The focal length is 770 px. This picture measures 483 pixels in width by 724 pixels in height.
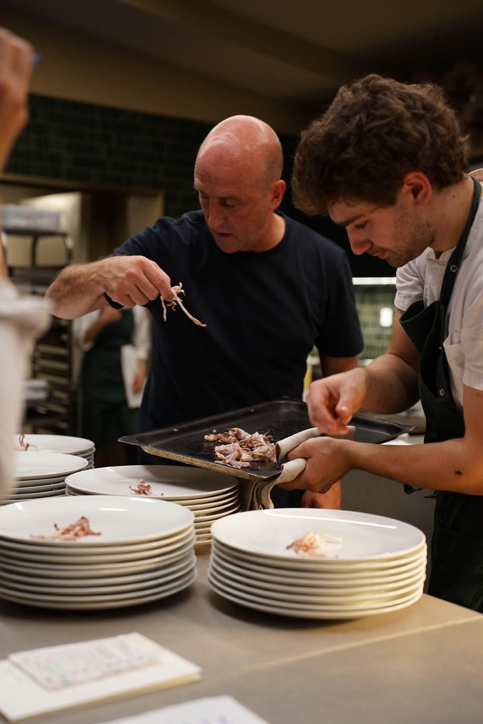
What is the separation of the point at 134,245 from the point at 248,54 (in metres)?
4.13

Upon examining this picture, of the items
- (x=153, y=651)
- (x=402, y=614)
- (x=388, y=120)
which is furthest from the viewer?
(x=388, y=120)

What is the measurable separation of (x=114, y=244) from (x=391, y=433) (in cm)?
531

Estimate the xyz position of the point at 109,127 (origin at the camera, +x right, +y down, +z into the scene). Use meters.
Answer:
(-1.05, -1.86, 6.07)

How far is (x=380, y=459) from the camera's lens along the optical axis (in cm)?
160

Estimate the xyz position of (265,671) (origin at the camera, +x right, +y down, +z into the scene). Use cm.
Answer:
(3, 40, 98)

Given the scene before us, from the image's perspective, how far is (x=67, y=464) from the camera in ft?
5.82

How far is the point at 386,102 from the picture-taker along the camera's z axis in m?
1.53

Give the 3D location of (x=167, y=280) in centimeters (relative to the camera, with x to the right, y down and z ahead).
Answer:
(-18, -20, 184)

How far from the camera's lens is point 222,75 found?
6637mm

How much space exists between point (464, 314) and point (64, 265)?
4.53m

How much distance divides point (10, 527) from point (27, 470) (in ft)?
1.33

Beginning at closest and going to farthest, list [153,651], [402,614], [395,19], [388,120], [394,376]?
1. [153,651]
2. [402,614]
3. [388,120]
4. [394,376]
5. [395,19]

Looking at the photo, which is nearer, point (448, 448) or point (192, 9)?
point (448, 448)

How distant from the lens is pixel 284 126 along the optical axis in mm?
7270

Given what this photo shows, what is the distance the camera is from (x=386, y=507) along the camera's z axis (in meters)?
2.85

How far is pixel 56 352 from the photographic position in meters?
5.78

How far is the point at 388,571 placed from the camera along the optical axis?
1140 millimetres

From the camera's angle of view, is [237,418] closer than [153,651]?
No

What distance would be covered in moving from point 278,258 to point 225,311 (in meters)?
0.24

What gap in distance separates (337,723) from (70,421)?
16.3ft

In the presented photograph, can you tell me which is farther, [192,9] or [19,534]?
[192,9]

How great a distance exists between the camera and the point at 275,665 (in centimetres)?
100
